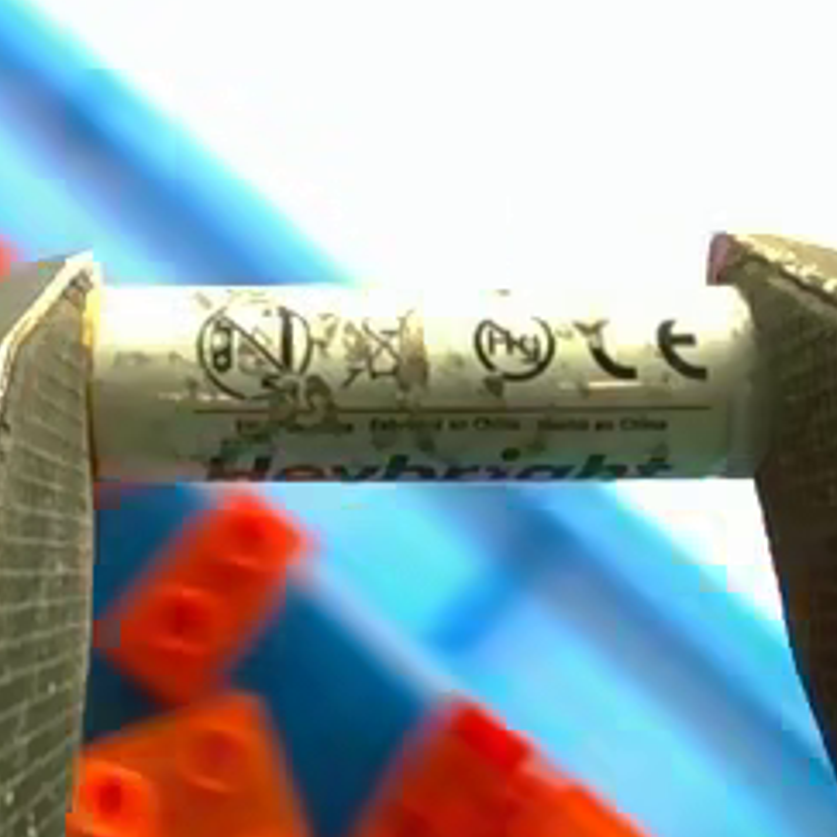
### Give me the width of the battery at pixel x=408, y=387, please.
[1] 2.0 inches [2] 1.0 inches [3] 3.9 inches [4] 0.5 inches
[4]

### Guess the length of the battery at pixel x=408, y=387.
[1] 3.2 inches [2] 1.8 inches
[2]

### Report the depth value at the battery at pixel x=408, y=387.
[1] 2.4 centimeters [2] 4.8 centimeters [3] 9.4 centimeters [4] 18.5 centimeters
[3]

